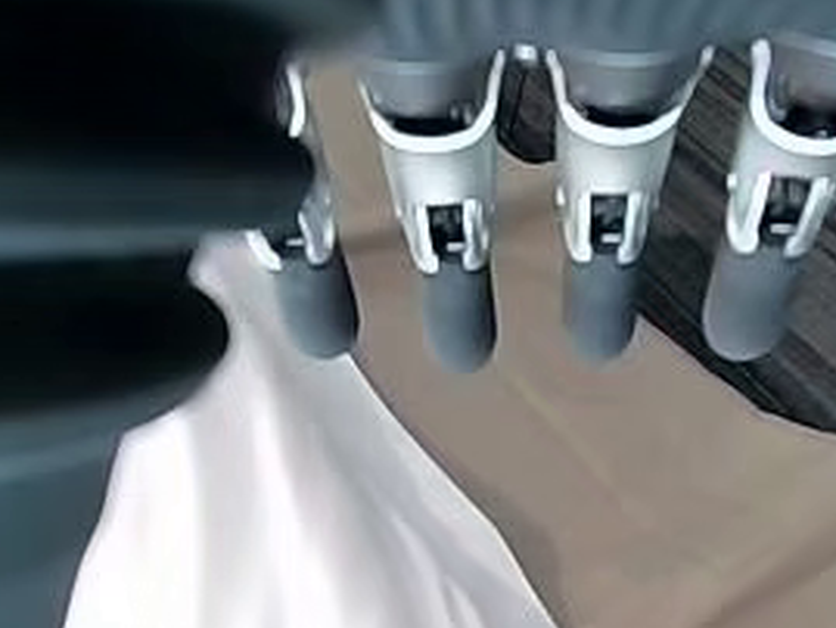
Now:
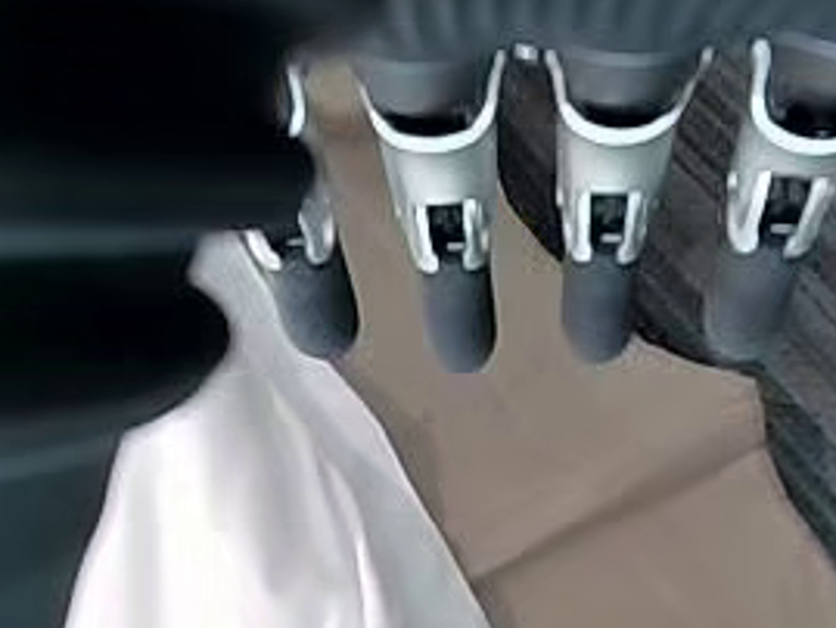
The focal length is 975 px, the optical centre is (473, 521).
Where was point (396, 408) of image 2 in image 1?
[507, 505]
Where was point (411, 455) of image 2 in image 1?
[532, 561]
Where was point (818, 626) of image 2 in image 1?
out of view
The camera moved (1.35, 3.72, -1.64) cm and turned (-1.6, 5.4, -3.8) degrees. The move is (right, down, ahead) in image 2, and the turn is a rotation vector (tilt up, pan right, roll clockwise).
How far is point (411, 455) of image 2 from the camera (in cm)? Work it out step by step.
Same point in image 1: (532, 561)
Lens distortion: small
Corrected for the turn = (532, 561) rotated by (1.6, -5.4, 3.8) degrees = (438, 534)
Disparity in y = 534 − 455 = 79 px
Pixels from centre = 534 − 521 = 13 px
Depth = (focal length × move down − pixels from centre × move ahead) / disparity = (975 × 3.72 − 13 × (-1.64)) / 79 = (3627 − (-21.32)) / 79 = 3648.32 / 79 = 46.2 cm
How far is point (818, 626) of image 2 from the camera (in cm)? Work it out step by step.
Same point in image 1: out of view, so can't triangulate
Depth by eye ≈ 50.2 cm
